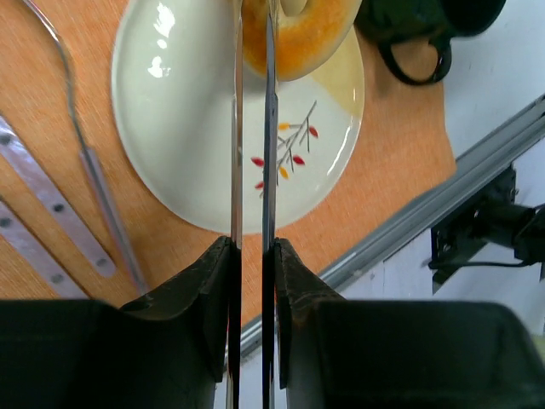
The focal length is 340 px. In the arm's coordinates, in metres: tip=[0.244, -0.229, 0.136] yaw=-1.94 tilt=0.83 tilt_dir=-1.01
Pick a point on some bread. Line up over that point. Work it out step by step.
Bread: at (298, 43)
Spot straight below the gripper: (176, 199)
Offset right in the image ≈ 0.058 m
Offset up in the image ≈ 0.097 m
Image right, in the arm's axes = (cos(yaw), sin(yaw)) = (cos(-1.94), sin(-1.94)) = (-0.361, -0.933)
Image up, in the arm's axes = (-sin(yaw), cos(yaw)) = (0.933, -0.361)
Move = offset right × image right + offset up × image up = 0.058 × (-0.361, -0.933) + 0.097 × (0.933, -0.361) = (0.070, -0.089) m
Goal = tip + move = (0.244, -0.229) + (0.070, -0.089) = (0.314, -0.318) m
Length of the move = √(0.070² + (-0.089)²) = 0.113 m
Already lined up (within 0.02 m)? 0.113 ≥ 0.02, so no
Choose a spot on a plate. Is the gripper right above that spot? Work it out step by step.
Plate: at (171, 119)
Spot straight below the gripper: (176, 199)
Offset right in the image ≈ 0.000 m
Offset up in the image ≈ 0.055 m
Image right, in the arm's axes = (cos(yaw), sin(yaw)) = (cos(-1.94), sin(-1.94)) = (-0.361, -0.933)
Image up, in the arm's axes = (-sin(yaw), cos(yaw)) = (0.933, -0.361)
Move = offset right × image right + offset up × image up = 0.000 × (-0.361, -0.933) + 0.055 × (0.933, -0.361) = (0.051, -0.020) m
Goal = tip + move = (0.244, -0.229) + (0.051, -0.020) = (0.295, -0.249) m
Length of the move = √(0.051² + (-0.020)²) = 0.055 m
Lined up (within 0.02 m)? 0.055 ≥ 0.02, so no
